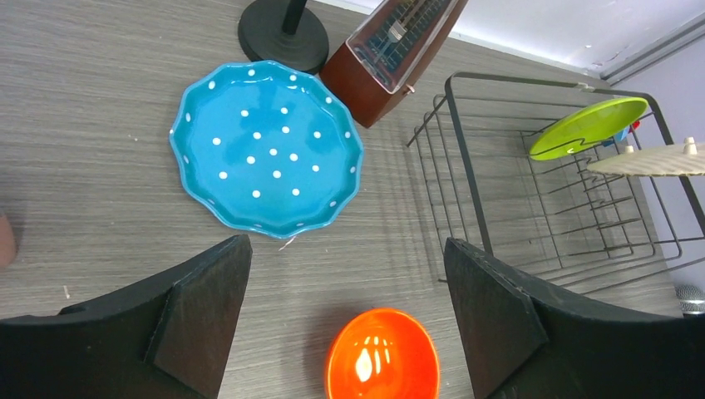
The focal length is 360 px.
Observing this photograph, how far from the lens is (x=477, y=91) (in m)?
0.554

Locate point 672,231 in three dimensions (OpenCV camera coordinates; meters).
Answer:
(0.571, 0.056, 0.633)

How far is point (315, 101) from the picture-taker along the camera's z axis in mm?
417

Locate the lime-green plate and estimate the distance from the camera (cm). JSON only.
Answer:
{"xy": [585, 126], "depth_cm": 48.0}

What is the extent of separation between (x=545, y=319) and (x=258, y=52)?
1.343 ft

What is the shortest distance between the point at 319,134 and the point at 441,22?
0.169 m

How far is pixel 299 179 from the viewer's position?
385mm

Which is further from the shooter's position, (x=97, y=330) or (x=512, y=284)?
(x=512, y=284)

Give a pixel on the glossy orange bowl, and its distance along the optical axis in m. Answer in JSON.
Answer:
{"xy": [382, 357], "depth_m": 0.343}

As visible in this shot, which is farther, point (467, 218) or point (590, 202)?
point (590, 202)

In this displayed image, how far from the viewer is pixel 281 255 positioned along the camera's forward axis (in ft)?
1.192

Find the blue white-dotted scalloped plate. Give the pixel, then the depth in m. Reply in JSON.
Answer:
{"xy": [268, 149], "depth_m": 0.382}

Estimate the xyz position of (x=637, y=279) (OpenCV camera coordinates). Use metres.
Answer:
(0.465, 0.130, 0.580)

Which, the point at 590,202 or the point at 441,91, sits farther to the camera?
the point at 590,202

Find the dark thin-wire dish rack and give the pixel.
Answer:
[468,170]

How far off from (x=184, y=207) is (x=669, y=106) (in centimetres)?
83.6

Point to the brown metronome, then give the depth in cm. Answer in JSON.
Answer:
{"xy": [391, 50], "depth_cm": 37.3}

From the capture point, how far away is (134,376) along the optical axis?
0.070 meters

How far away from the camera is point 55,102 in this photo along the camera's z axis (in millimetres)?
322

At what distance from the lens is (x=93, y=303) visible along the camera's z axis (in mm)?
79

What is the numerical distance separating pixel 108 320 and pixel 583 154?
71.1 cm

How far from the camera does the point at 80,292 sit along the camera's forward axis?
290 mm
